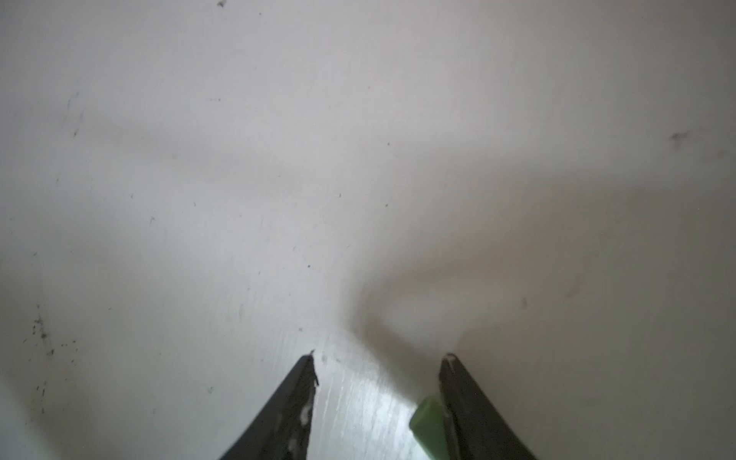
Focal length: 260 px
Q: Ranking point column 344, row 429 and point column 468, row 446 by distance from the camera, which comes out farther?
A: Point column 344, row 429.
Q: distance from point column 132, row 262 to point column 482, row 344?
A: Approx. 219 mm.
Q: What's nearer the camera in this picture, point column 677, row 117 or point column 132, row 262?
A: Point column 677, row 117.
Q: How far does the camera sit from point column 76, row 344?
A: Approx. 193 mm.
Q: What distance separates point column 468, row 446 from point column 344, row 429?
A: Approx. 63 mm.
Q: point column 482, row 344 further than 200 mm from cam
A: No.
